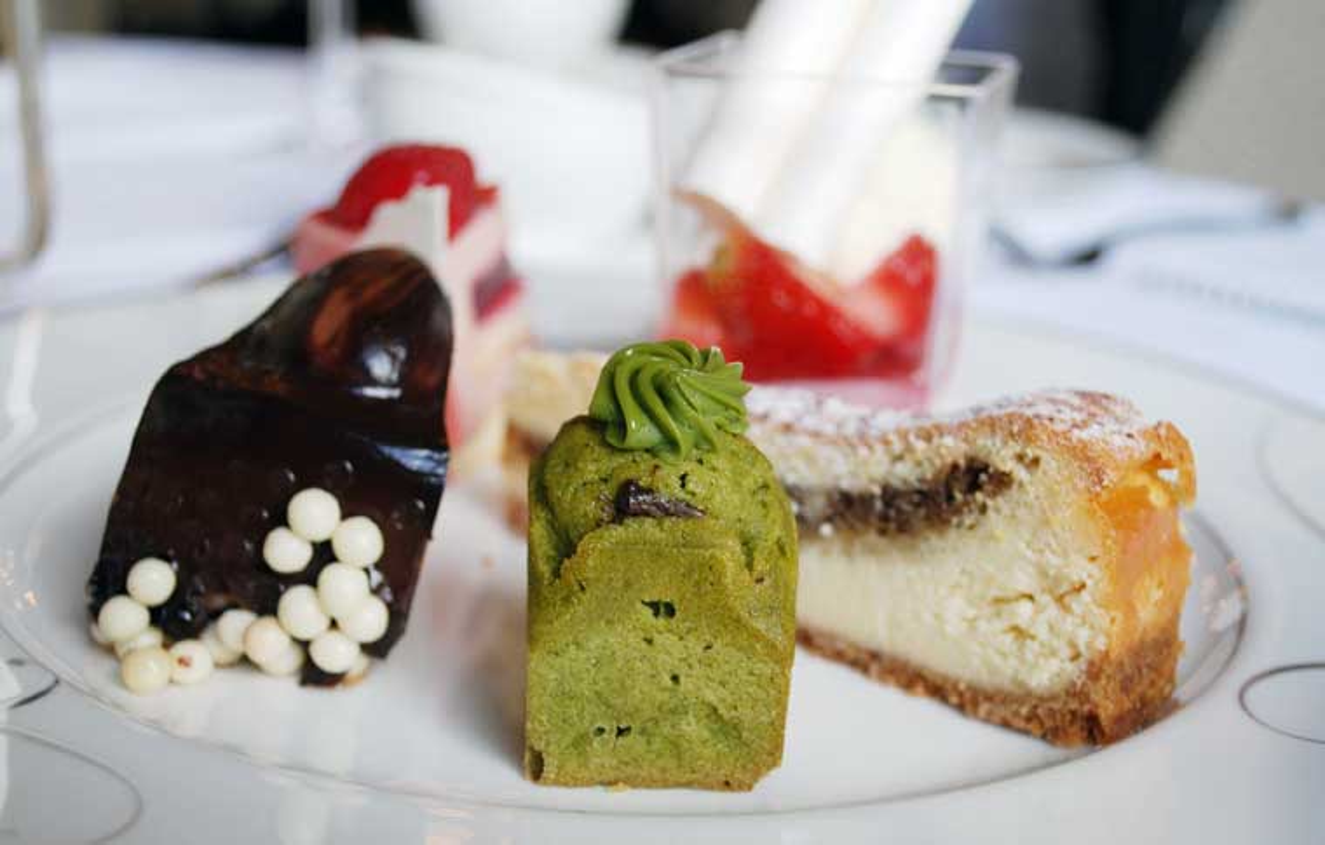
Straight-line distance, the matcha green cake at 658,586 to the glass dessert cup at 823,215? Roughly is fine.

Somewhere around 9 cm.

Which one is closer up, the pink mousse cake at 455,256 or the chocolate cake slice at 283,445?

The chocolate cake slice is nearer the lens.

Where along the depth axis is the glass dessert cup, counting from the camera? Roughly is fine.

That's 29 cm.

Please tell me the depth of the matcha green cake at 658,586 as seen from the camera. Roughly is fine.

I'd estimate 22 cm.

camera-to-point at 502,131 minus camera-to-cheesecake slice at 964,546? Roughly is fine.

by 12 cm

